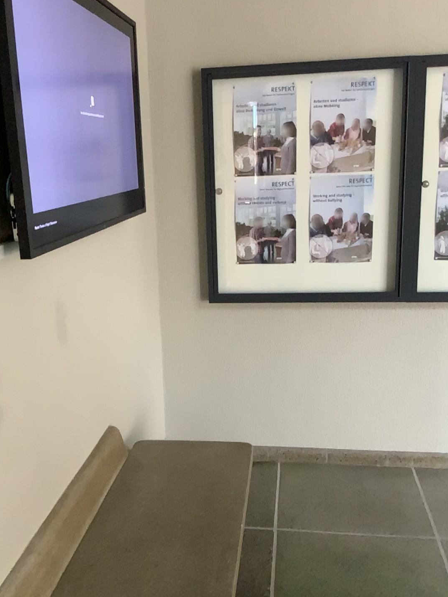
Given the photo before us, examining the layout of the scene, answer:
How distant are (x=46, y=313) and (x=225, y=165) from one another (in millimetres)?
1571

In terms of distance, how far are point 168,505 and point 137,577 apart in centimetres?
41

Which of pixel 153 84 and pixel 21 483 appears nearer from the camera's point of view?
pixel 21 483

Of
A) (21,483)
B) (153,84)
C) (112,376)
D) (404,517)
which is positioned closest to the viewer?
(21,483)

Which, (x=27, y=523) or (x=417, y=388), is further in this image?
(x=417, y=388)

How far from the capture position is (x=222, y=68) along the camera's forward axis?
10.4 feet

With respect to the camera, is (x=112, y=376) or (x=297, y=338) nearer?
(x=112, y=376)

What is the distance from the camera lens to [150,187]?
3.36m

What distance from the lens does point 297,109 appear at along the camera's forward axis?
319 centimetres

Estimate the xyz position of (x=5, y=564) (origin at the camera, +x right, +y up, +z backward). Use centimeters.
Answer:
(-55, -67, -166)

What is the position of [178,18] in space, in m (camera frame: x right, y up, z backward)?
(-0.21, 1.31, -3.16)

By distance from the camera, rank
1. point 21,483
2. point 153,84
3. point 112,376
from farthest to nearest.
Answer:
point 153,84 > point 112,376 > point 21,483

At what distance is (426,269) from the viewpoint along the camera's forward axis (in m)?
3.29

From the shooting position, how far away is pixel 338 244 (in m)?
3.31

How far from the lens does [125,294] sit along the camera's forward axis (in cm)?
281

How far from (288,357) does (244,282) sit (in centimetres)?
46

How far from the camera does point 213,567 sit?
6.25ft

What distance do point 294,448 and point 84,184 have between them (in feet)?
6.84

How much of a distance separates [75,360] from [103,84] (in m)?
0.92

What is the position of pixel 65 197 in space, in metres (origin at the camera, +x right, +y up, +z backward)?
(-0.44, 0.28, -1.86)

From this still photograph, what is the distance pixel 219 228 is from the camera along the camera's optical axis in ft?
10.9

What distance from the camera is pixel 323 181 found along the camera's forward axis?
3254 mm

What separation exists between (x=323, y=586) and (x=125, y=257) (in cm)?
151
